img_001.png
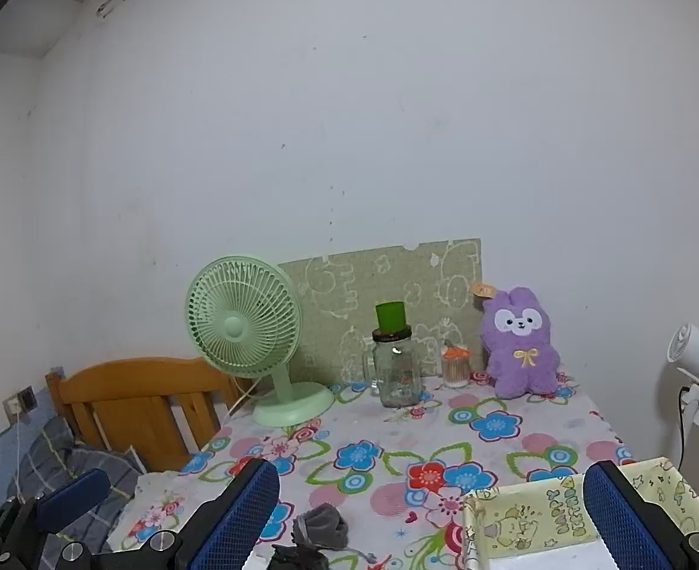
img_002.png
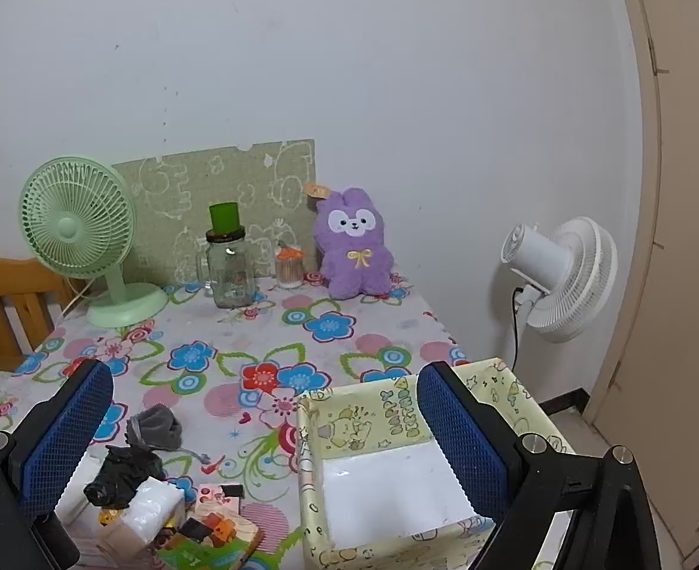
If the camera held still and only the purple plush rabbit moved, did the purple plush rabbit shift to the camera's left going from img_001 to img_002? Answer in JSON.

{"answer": "yes"}

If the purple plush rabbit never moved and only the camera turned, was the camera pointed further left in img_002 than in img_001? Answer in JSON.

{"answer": "no"}

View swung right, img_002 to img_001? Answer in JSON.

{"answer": "no"}

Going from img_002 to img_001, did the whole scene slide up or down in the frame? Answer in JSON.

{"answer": "down"}

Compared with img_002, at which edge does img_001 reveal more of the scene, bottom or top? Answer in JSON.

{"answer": "top"}

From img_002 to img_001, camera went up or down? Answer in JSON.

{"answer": "up"}

